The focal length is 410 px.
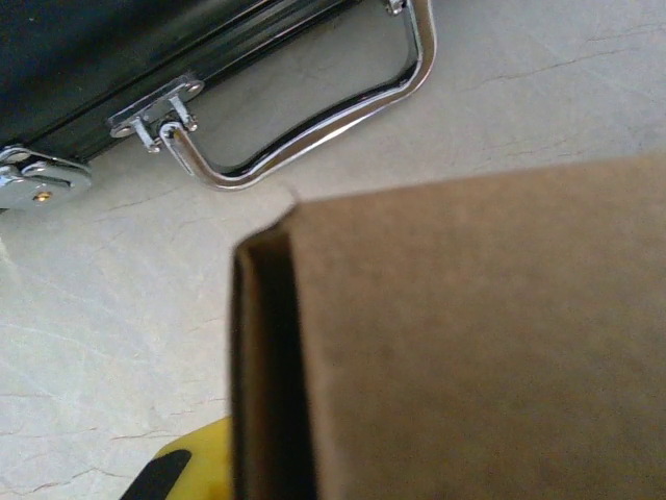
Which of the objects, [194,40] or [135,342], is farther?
[135,342]

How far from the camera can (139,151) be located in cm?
16.6

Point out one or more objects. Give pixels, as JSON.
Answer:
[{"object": "upright side wall", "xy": [265, 355]}]

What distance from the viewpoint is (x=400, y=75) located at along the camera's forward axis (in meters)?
0.160

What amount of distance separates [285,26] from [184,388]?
0.478 feet

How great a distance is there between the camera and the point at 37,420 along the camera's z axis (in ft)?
0.567

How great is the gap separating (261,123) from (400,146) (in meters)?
0.057

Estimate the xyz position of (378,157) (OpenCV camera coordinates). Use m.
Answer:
(0.021, -0.038, 0.167)

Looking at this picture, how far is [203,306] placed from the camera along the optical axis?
0.558 feet

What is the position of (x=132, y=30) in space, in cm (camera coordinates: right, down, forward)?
(-5.0, -5.7, 10.5)

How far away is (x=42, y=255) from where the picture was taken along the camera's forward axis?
0.553ft

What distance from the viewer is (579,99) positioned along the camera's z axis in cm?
16.6

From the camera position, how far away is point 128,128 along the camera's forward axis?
13.6cm

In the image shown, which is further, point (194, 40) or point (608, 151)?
point (608, 151)

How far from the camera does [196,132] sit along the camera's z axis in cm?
16.4

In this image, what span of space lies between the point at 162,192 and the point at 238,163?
34 millimetres

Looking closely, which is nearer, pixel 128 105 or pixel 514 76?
pixel 128 105

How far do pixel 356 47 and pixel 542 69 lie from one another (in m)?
0.077
